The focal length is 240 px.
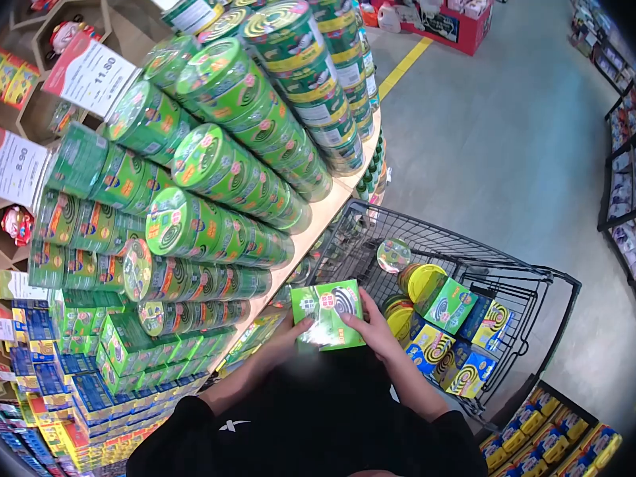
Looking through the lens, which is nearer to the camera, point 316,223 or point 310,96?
point 310,96

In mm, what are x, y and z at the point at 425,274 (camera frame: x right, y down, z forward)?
(332, 109, 698)

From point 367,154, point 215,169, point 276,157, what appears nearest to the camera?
point 215,169

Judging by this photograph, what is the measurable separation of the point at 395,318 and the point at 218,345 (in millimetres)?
630

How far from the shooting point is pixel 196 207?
0.408m

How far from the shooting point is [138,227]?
48.0 cm

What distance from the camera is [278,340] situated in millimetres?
436

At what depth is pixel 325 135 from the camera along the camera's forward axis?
63.2cm

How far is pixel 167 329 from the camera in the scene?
503mm

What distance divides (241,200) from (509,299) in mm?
835

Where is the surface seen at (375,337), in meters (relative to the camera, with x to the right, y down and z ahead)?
(0.107, 0.181, 0.415)

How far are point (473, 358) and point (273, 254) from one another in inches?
25.91

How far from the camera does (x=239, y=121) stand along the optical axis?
0.395 meters

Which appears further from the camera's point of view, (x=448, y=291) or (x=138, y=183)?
(x=448, y=291)

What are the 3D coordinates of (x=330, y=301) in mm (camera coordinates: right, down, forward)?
(25, 121, 459)

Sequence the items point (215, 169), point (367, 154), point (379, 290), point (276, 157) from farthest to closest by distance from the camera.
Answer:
point (379, 290)
point (367, 154)
point (276, 157)
point (215, 169)

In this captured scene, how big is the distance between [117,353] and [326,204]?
0.806 meters

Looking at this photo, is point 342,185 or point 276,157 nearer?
point 276,157

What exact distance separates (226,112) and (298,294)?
1.194 feet

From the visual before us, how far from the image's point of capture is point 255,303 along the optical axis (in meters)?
0.857

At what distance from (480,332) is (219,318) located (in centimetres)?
76.8

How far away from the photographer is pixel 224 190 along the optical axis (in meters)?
0.444

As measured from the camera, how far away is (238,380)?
1.289ft
